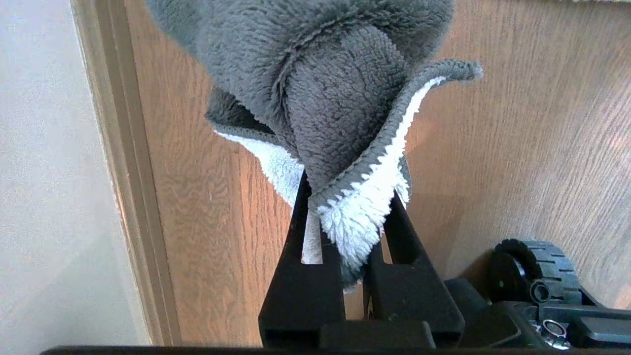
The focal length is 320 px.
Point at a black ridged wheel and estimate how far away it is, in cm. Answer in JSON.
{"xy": [524, 277], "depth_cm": 43.5}
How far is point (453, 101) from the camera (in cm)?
44.6
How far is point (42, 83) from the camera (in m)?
0.303
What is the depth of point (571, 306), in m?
0.369
